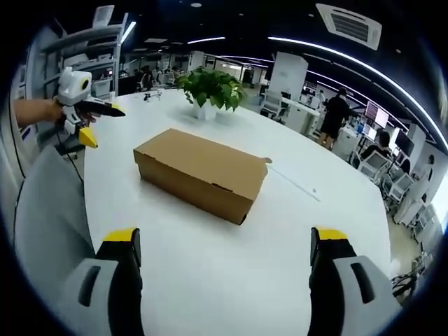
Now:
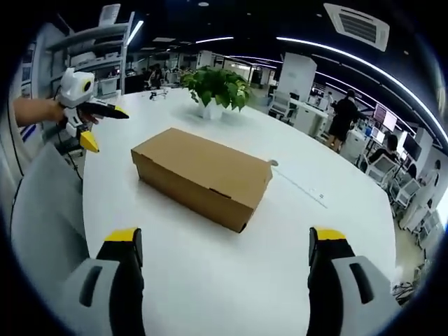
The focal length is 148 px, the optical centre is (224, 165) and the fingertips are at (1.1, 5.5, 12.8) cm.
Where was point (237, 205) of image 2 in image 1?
[239, 198]
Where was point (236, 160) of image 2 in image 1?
[234, 158]
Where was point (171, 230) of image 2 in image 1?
[175, 226]
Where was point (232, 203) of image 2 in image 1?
[233, 196]
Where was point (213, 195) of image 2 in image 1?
[215, 190]
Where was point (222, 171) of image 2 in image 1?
[222, 167]
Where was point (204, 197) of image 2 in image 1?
[206, 192]
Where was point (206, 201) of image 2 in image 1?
[208, 196]
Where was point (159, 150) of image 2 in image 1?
[161, 149]
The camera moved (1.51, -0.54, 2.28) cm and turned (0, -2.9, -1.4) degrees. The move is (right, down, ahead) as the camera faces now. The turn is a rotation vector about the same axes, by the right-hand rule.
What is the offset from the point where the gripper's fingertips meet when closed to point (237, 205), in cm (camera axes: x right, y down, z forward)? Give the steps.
Same point in image 1: (239, 198)
Lens distortion: small
Without the rotation = (239, 198) rotated by (0, 2.9, 1.4) degrees = (246, 199)
Disparity in x = 246 - 237 = 9 px, too small to triangulate
Depth by eye ~ 23.1 cm
Right of the camera ~ 2.2 cm
Down from the camera ~ 6.4 cm
Offset = (right, down, depth) - fingertips = (2.2, 6.4, 23.1) - (1.1, 5.5, 12.8) = (1.1, 0.9, 10.3) cm
Between the fingers? no
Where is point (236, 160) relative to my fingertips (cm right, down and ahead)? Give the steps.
Same point in image 1: (234, 158)
Lens distortion: small
Without the rotation = (234, 158) rotated by (0, 2.9, 1.4) degrees = (242, 158)
Disparity in x = 242 - 236 = 6 px, too small to triangulate
Depth by eye ~ 32.1 cm
Right of the camera = (x - centre x) * depth / focal length = (236 - 224) * 32.1 / 148 = 2.6 cm
Down from the camera = (y - centre y) * depth / focal length = (160 - 165) * 32.1 / 148 = -1.1 cm
Offset = (right, down, depth) - fingertips = (2.6, -1.1, 32.1) - (1.1, 5.5, 12.8) = (1.5, -6.6, 19.3) cm
Between the fingers? no
